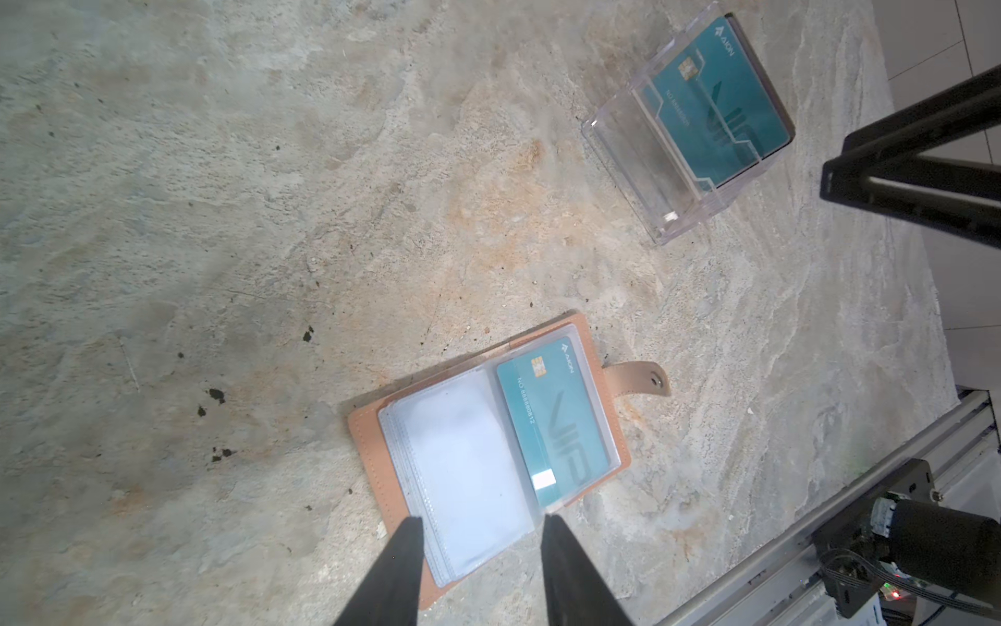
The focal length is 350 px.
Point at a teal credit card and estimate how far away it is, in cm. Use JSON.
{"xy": [544, 387], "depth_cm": 21.6}
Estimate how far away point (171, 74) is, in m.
0.171
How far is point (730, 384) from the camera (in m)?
0.294
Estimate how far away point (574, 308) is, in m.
0.244
